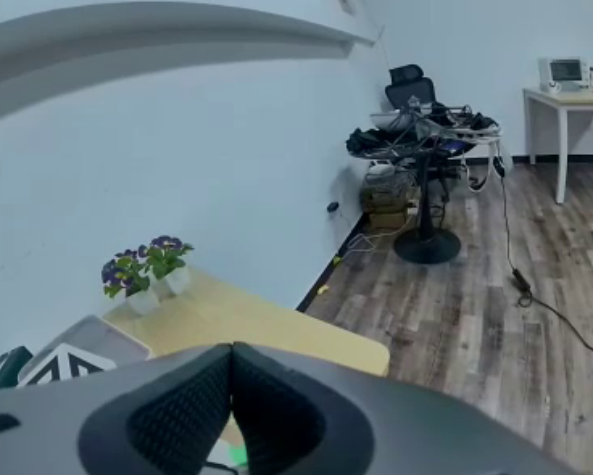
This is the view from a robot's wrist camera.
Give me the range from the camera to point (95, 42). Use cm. 40.7
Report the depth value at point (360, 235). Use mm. 1855
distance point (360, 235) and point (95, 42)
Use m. 1.842
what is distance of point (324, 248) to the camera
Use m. 1.509
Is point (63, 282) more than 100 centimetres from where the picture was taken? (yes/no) no
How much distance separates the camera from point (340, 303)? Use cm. 136.1
